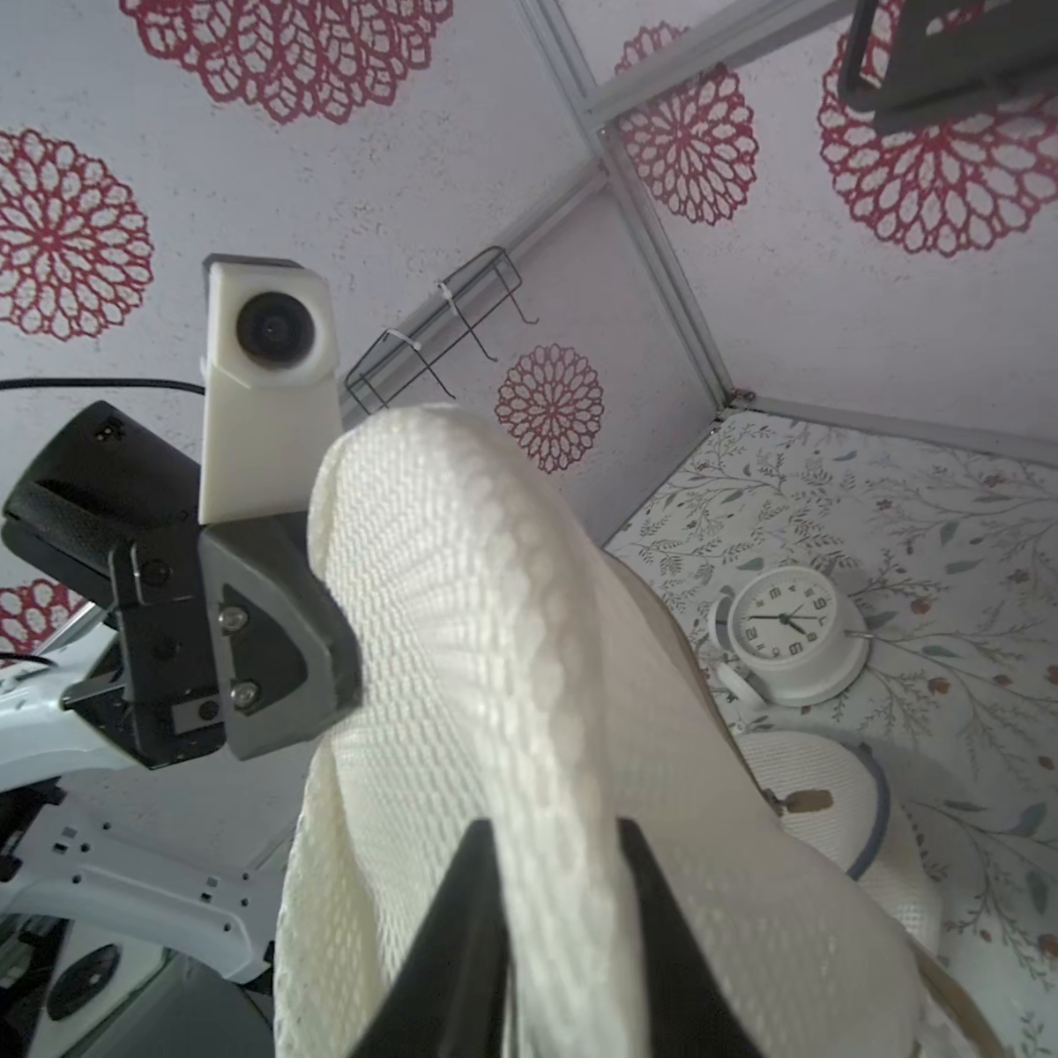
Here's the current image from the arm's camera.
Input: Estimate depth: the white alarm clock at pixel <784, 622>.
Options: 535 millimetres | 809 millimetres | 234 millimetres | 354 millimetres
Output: 535 millimetres
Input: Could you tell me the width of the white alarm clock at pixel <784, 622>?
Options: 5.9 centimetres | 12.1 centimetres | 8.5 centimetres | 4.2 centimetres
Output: 12.1 centimetres
